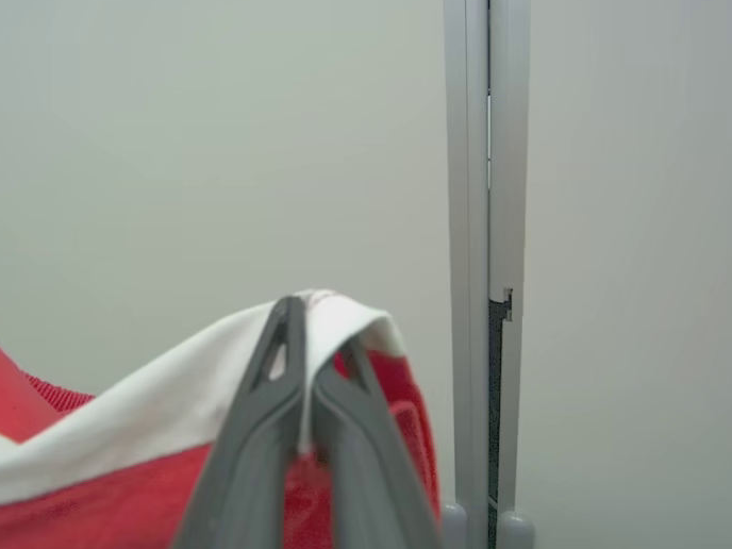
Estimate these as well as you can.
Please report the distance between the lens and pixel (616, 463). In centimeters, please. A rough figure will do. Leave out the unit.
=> 54
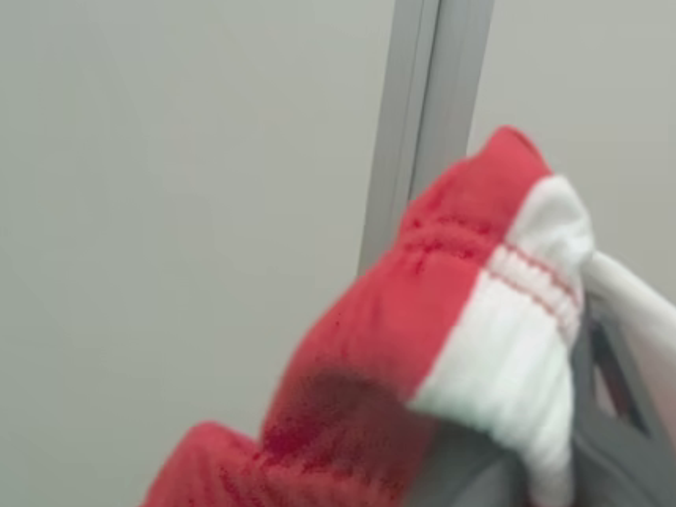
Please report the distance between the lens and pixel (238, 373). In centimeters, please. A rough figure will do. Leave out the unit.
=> 57
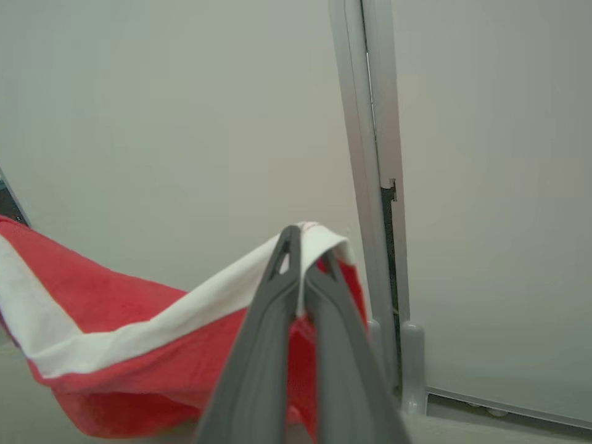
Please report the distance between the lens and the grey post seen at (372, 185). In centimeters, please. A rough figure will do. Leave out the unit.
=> 44
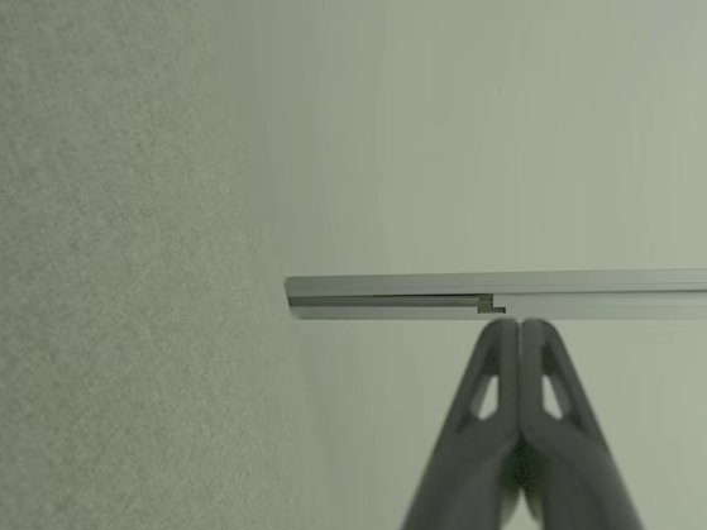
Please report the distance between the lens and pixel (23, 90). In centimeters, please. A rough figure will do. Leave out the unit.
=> 23
